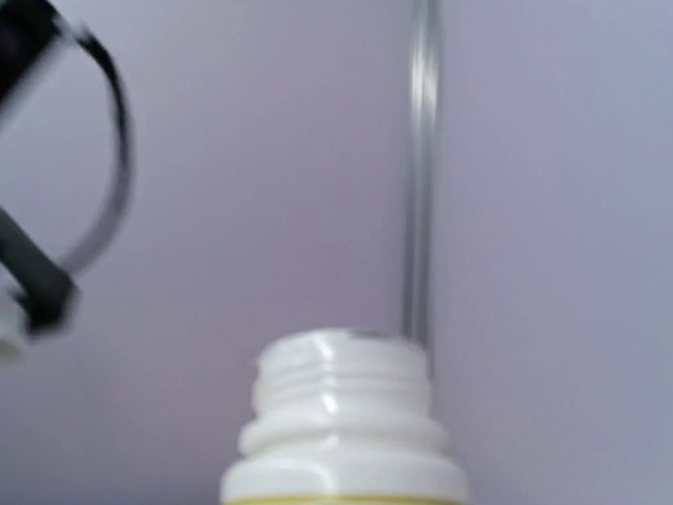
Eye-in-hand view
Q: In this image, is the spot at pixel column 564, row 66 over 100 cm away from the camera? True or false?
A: false
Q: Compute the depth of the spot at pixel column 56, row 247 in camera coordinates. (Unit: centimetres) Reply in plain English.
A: Seen from the camera, the spot at pixel column 56, row 247 lies at a depth of 70.5 cm.
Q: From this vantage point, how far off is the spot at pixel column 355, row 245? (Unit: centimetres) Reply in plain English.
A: The distance from the camera to the spot at pixel column 355, row 245 is 90.4 cm.
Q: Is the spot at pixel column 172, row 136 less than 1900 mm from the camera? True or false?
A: true
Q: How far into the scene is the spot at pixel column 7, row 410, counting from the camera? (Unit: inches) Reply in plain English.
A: The depth of the spot at pixel column 7, row 410 is 27.1 in.
